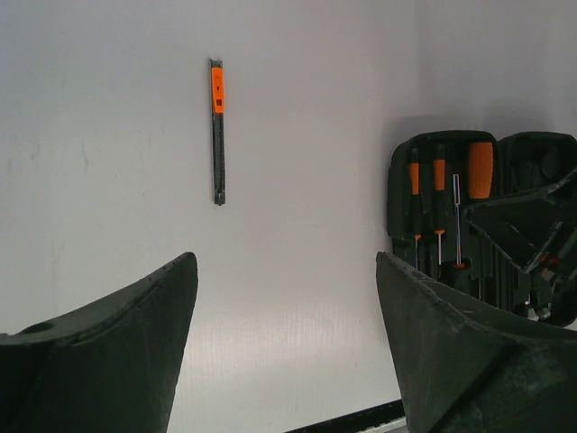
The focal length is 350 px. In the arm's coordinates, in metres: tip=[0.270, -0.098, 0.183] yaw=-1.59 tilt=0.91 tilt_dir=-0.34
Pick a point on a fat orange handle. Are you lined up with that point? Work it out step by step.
Fat orange handle: pixel (480, 151)
Where the gripper would land if it went straight down: (214, 233)
Gap right in the picture ≈ 0.285 m
Gap up in the picture ≈ 0.082 m
Picture right, in the arm's axes = (cos(yaw), sin(yaw)) = (cos(-1.59), sin(-1.59)) = (-0.019, -1.000)
Picture up, in the arm's axes = (-sin(yaw), cos(yaw)) = (1.000, -0.019)
Move = gap right · picture right + gap up · picture up = 0.285 · (-0.019, -1.000) + 0.082 · (1.000, -0.019) = (0.077, -0.287) m
New position = tip + move = (0.270, -0.098) + (0.077, -0.287) = (0.347, -0.385) m
Distance to move = √(0.077² + (-0.287)²) = 0.297 m
Lined up (within 0.02 m)? 0.297 ≥ 0.02, so no
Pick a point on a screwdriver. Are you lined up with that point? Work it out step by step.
Screwdriver: pixel (413, 162)
Where the gripper would land if it went straight down: (214, 233)
Gap right in the picture ≈ 0.198 m
Gap up in the picture ≈ 0.067 m
Picture right, in the arm's axes = (cos(yaw), sin(yaw)) = (cos(-1.59), sin(-1.59)) = (-0.019, -1.000)
Picture up, in the arm's axes = (-sin(yaw), cos(yaw)) = (1.000, -0.019)
Move = gap right · picture right + gap up · picture up = 0.198 · (-0.019, -1.000) + 0.067 · (1.000, -0.019) = (0.063, -0.199) m
New position = tip + move = (0.270, -0.098) + (0.063, -0.199) = (0.333, -0.297) m
Distance to move = √(0.063² + (-0.199)²) = 0.209 m
Lined up (within 0.02 m)? 0.209 ≥ 0.02, so no
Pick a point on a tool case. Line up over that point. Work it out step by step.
Tool case: pixel (529, 161)
Where the gripper would land if it went straight down: (214, 233)
Gap right in the picture ≈ 0.389 m
Gap up in the picture ≈ 0.076 m
Picture right, in the arm's axes = (cos(yaw), sin(yaw)) = (cos(-1.59), sin(-1.59)) = (-0.019, -1.000)
Picture up, in the arm's axes = (-sin(yaw), cos(yaw)) = (1.000, -0.019)
Move = gap right · picture right + gap up · picture up = 0.389 · (-0.019, -1.000) + 0.076 · (1.000, -0.019) = (0.069, -0.390) m
New position = tip + move = (0.270, -0.098) + (0.069, -0.390) = (0.339, -0.488) m
Distance to move = √(0.069² + (-0.390)²) = 0.396 m
Lined up before the move (within 0.02 m)? 0.396 ≥ 0.02, so no
